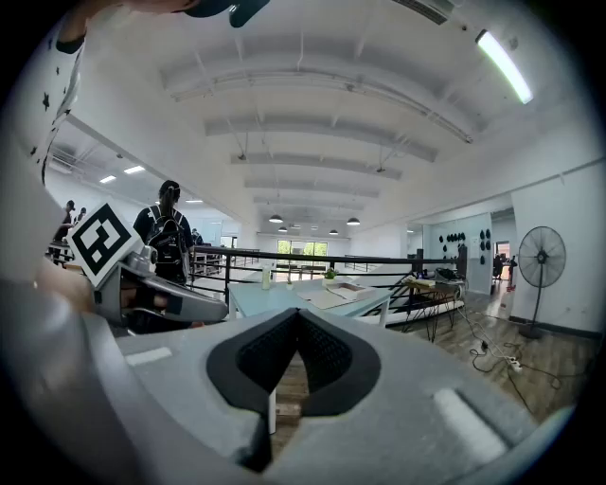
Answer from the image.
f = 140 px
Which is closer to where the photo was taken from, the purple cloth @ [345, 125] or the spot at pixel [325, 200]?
There isn't a purple cloth in this view.
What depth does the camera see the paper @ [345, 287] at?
122 cm
